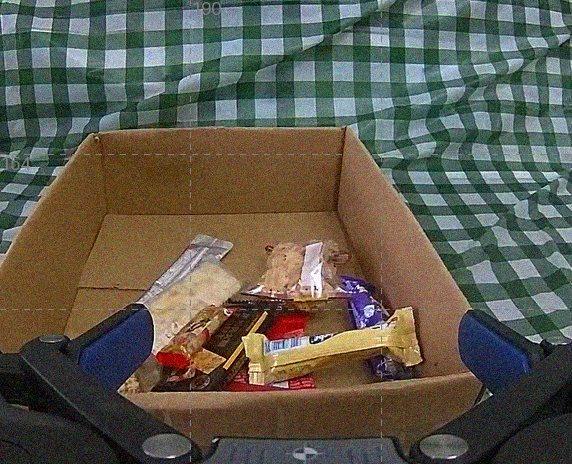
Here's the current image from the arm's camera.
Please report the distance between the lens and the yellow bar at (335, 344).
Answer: 30.5 cm
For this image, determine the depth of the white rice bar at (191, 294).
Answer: 37.0 cm
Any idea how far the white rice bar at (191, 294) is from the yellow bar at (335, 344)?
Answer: 12.9 cm
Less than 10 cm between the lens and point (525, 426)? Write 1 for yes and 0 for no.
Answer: 1
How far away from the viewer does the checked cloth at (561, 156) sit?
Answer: 74.1 cm
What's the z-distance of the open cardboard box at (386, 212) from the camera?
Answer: 38.4 cm
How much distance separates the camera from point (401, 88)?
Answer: 72.3 cm
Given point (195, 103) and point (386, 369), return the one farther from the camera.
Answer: point (195, 103)
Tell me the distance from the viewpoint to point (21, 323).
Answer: 29.2 cm
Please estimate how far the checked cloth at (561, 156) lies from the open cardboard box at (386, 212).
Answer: 56.1 cm
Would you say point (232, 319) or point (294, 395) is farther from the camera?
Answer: point (232, 319)
